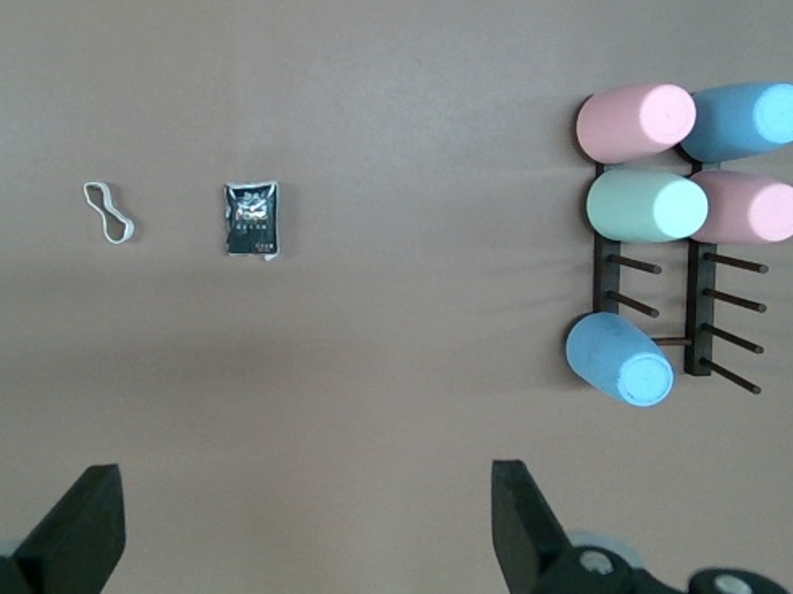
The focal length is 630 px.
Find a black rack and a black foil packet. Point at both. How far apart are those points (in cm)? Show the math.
Black rack: at (701, 309), depth ≈ 68.1 cm
Black foil packet: at (252, 221), depth ≈ 64.7 cm
Gap in the image plane ≈ 49.5 cm
Depth gap = 68.1 - 64.7 = 3.4 cm
Distance = √(gap in the image plane² + depth gap²) = √(49.5² + 3.4²) = 49.6 cm
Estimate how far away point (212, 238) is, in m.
0.670
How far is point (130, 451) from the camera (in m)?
0.692
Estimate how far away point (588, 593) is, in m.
0.096
